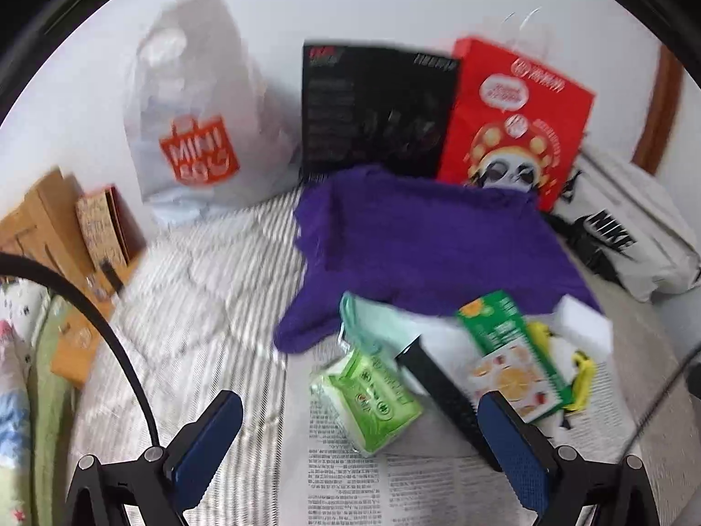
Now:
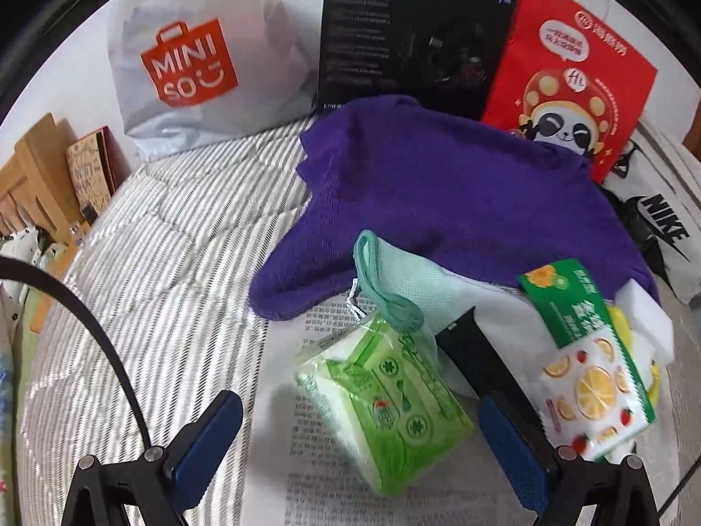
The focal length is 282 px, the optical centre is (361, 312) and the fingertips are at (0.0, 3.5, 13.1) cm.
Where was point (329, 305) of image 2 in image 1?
[328, 341]
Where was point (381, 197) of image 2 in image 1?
[358, 263]
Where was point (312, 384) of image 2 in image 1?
[320, 390]
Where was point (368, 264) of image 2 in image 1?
[349, 315]
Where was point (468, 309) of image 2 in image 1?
[415, 338]
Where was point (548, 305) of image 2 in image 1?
[476, 328]
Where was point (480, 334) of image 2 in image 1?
[423, 353]
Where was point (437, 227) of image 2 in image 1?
[400, 281]
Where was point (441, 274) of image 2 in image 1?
[398, 315]
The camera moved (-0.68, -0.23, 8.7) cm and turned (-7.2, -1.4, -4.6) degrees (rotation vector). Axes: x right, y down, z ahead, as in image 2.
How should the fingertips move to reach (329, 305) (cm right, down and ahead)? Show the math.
Match in image 1: (328, 341)
Lens distortion: small
With the camera's turn undone = (328, 341) rotated by (7.2, 1.4, 4.6) degrees = (334, 303)
Shift in x = 334 − 329 = 5 px, too small to triangulate
Depth ≈ 16.5 cm
Right of the camera = (x − centre x) × depth / focal length = (329 − 361) × 16.5 / 282 = -1.9 cm
Down from the camera = (y − centre y) × depth / focal length = (305 − 312) × 16.5 / 282 = -0.4 cm
From the fingertips = (right, down, depth) − fingertips = (-1.9, -0.4, 16.5) − (0.0, 3.5, 13.1) = (-1.9, -3.9, 3.4) cm
Is that point where the fingertips would close? no
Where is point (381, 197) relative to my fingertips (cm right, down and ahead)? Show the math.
Match in image 1: (358, 263)
Lens distortion: too large to triangulate
Depth ≈ 20.4 cm
Right of the camera ≈ 1.6 cm
Down from the camera ≈ -8.9 cm
From the fingertips = (right, down, depth) − fingertips = (1.6, -8.9, 20.4) − (0.0, 3.5, 13.1) = (1.6, -12.4, 7.3) cm
Is that point where the fingertips would close? no
